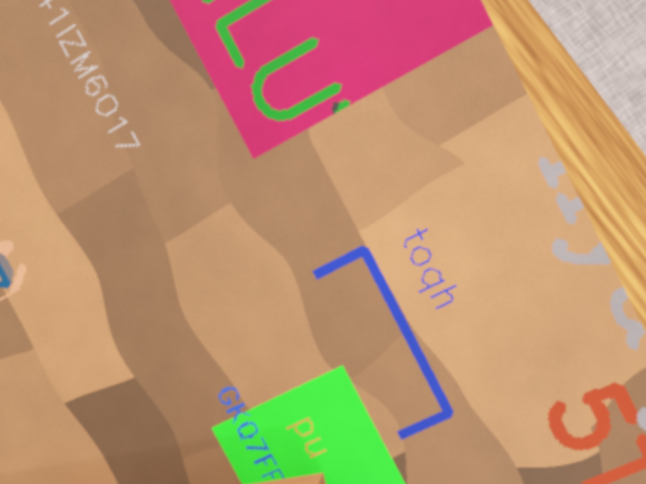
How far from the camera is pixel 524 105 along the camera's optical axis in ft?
0.782

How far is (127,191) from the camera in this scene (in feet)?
0.867

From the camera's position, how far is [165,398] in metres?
0.270

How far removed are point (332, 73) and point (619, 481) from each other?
16.2cm

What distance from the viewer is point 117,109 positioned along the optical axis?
26.2 centimetres

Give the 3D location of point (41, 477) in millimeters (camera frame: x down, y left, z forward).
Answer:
(87, 104, 283)

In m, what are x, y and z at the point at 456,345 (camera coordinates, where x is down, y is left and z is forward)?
(0.034, -0.044, 0.250)

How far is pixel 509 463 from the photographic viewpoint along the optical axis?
0.251 meters

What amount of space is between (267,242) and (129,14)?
0.285 feet

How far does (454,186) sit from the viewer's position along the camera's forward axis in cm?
24.5

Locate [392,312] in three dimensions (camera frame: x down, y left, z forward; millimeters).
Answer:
(23, -23, 253)

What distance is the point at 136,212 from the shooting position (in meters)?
0.265

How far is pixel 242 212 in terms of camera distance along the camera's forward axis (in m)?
0.258

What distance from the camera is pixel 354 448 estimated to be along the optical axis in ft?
0.853
